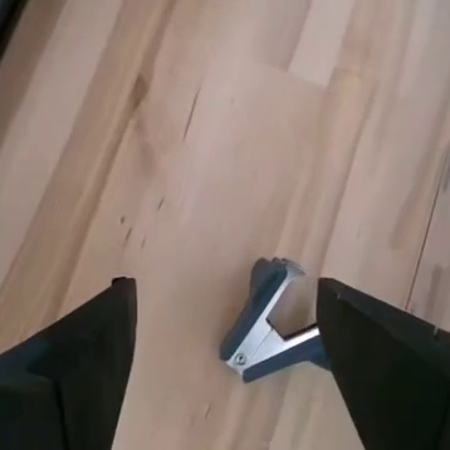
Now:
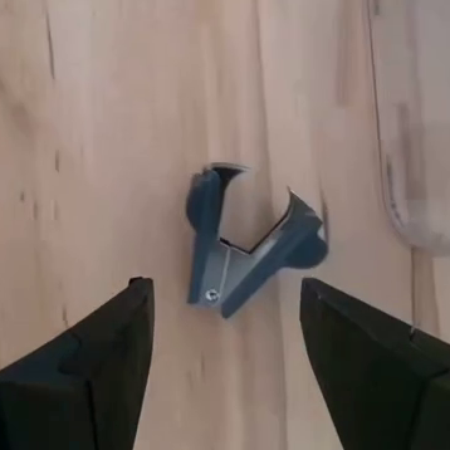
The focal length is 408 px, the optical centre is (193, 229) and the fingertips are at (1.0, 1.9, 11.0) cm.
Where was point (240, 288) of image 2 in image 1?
[264, 363]
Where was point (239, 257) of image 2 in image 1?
[274, 338]
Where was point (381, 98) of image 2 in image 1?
[425, 254]
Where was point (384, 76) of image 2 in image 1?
[433, 238]
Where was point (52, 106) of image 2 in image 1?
[174, 158]
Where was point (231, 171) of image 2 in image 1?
[292, 268]
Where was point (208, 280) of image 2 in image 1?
[244, 345]
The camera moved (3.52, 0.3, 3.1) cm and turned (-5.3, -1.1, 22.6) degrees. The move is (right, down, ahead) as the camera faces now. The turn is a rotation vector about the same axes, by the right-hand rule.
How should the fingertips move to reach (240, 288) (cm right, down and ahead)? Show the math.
In image 1: (264, 363)
Lens distortion: small
Without the rotation = (264, 363) rotated by (5.3, 1.1, -22.6) degrees = (308, 286)
Shift in x = 308 − 240 = 68 px
Pixels from centre = 308 − 193 = 115 px
Depth = (focal length × move right − pixels from centre × move ahead) ÷ shift = (408 × 3.52 − 115 × 3.1) ÷ 68 = (1436.16 − 356.5) ÷ 68 = 1079.66 ÷ 68 = 15.9 cm
Right of the camera = (x − centre x) × depth ÷ focal length = (240 − 193) × 15.9 ÷ 408 = 1.8 cm
Down from the camera = (y − centre y) × depth ÷ focal length = (288 − 229) × 15.9 ÷ 408 = 2.3 cm
From the fingertips = (right, down, depth) − fingertips = (1.8, 2.3, 15.9) − (1.0, 1.9, 11.0) = (0.8, 0.4, 4.9) cm
Is that point where the fingertips would close? no
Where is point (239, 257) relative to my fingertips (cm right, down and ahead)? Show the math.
In image 1: (274, 338)
Lens distortion: small
Without the rotation = (274, 338) rotated by (5.3, 1.1, -22.6) degrees = (309, 260)
Shift in x = 309 − 239 = 70 px
Pixels from centre = 309 − 193 = 116 px
Depth = (focal length × move right − pixels from centre × move ahead) ÷ shift = (408 × 3.52 − 116 × 3.1) ÷ 70 = (1436.16 − 359.6) ÷ 70 = 1076.56 ÷ 70 = 15.4 cm
Right of the camera = (x − centre x) × depth ÷ focal length = (239 − 193) × 15.4 ÷ 408 = 1.7 cm
Down from the camera = (y − centre y) × depth ÷ focal length = (257 − 229) × 15.4 ÷ 408 = 1.1 cm
From the fingertips = (right, down, depth) − fingertips = (1.7, 1.1, 15.4) − (1.0, 1.9, 11.0) = (0.7, -0.8, 4.4) cm
Is that point where the fingertips would close? no
